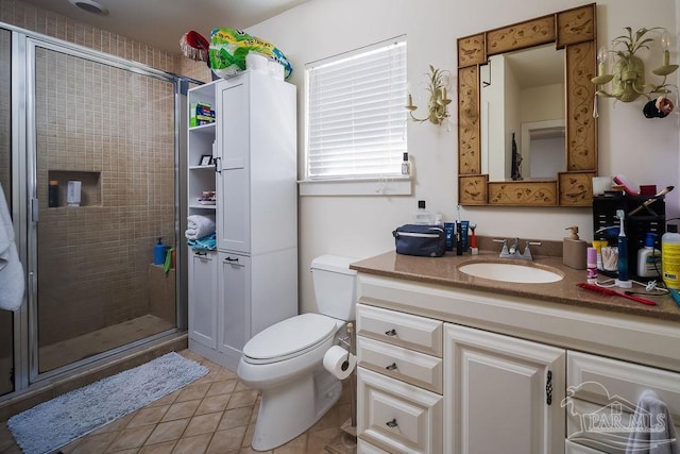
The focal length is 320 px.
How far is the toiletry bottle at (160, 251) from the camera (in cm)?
280.5
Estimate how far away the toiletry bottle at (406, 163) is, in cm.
181.9
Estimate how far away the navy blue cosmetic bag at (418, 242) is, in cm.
154.2
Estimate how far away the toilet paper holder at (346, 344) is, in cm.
163.0
